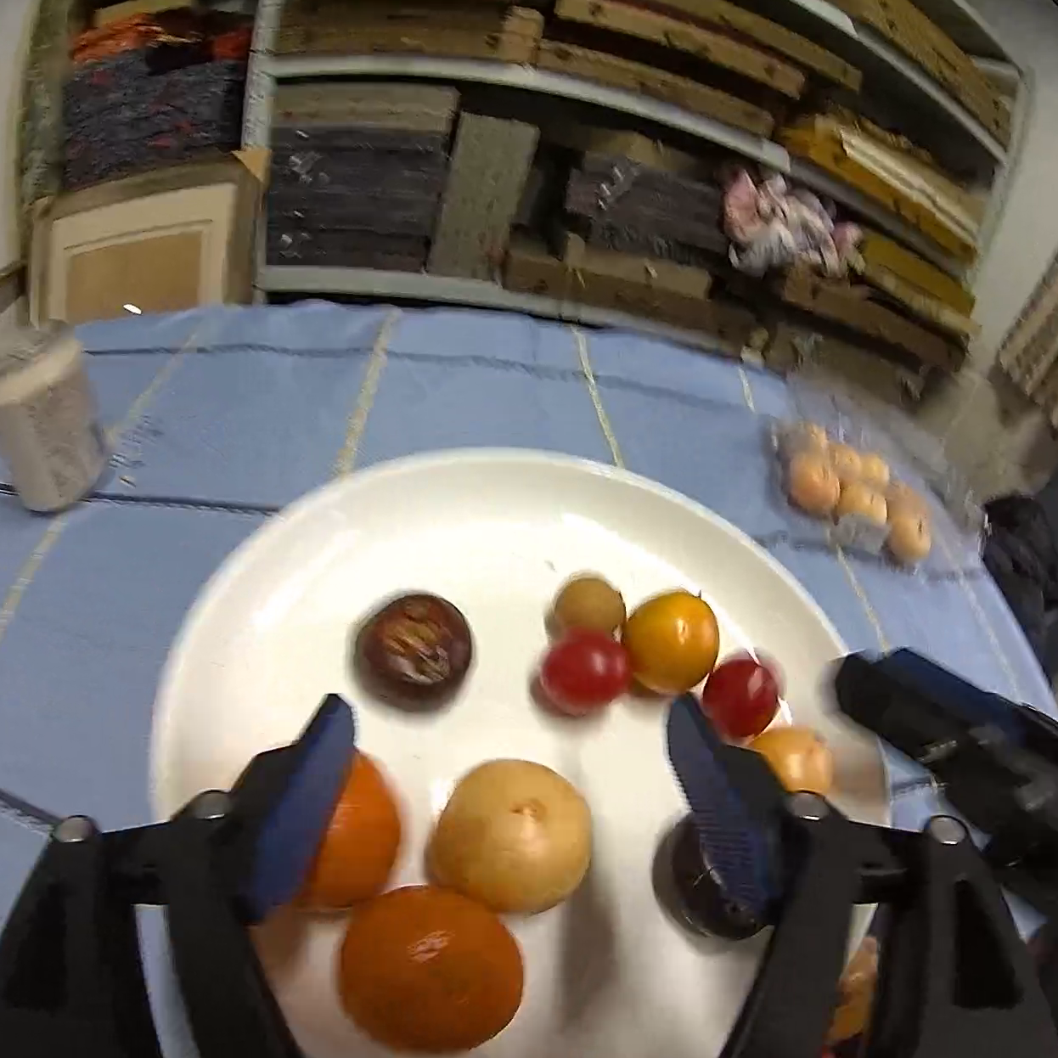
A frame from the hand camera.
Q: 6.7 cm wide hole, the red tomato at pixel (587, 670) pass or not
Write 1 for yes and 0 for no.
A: 1
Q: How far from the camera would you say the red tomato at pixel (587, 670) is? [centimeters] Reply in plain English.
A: The camera is separated from the red tomato at pixel (587, 670) by 17.0 cm.
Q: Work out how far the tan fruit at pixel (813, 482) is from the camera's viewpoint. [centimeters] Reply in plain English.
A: Measured from the camera, the tan fruit at pixel (813, 482) is 31.1 cm away.
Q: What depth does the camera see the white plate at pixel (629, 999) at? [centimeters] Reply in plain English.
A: The camera is separated from the white plate at pixel (629, 999) by 11.6 cm.
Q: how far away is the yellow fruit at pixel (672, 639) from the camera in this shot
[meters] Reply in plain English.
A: The range from the camera to the yellow fruit at pixel (672, 639) is 0.177 m.
